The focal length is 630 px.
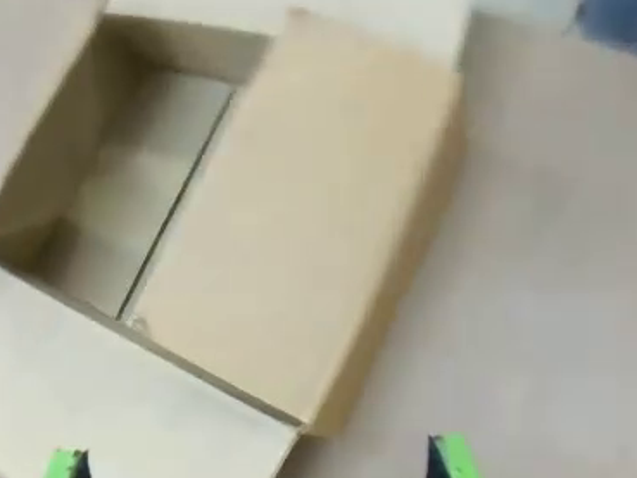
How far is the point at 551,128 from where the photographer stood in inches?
18.25

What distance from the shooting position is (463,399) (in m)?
0.421

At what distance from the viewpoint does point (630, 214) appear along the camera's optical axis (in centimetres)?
41.7

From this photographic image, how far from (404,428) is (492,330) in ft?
0.304

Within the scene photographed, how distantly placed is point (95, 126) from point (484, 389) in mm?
408

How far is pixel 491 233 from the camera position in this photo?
1.492ft

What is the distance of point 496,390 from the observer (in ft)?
1.361

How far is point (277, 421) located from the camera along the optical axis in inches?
14.33

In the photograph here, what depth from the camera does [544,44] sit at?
0.489 meters

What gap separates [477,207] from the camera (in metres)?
0.465

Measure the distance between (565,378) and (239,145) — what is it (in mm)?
265

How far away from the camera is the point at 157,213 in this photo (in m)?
0.549

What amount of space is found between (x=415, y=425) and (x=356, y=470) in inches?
2.13

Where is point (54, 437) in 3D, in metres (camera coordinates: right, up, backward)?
(-0.188, -0.143, -0.410)

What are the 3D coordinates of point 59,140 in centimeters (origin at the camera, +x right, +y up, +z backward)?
(-22.7, 9.1, -52.3)

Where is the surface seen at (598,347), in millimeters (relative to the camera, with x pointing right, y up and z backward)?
(192, -70, -397)

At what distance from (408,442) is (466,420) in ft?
0.147

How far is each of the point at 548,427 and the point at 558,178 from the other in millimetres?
178
